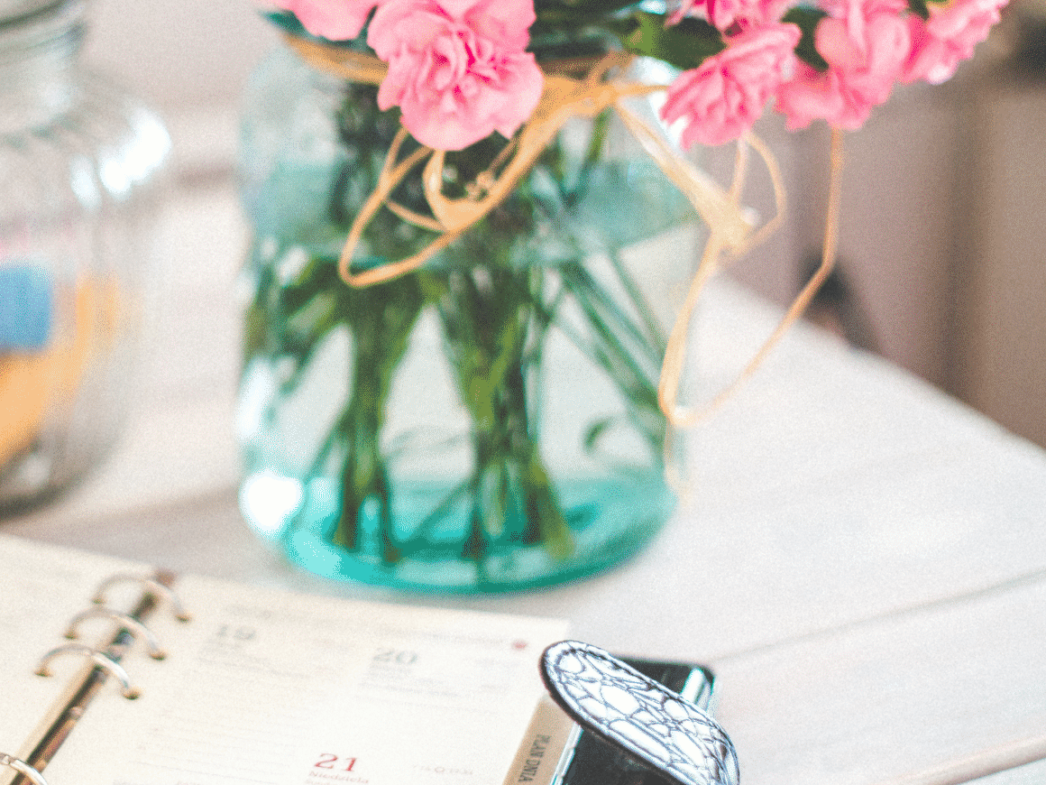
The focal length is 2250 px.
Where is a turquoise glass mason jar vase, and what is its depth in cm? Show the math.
Location: (455, 348)
Endpoints: (287, 46), (555, 582)
Apparent size = √((555 - 287)² + (582 - 46)²) = 599 px
Physical size ≈ 15.1 cm
Distance = focal length × physical size / apparent size = 2250 × 15.1 / 599 = 56.7 cm
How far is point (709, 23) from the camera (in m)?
0.504
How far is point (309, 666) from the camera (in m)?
0.531
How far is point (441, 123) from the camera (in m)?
0.490
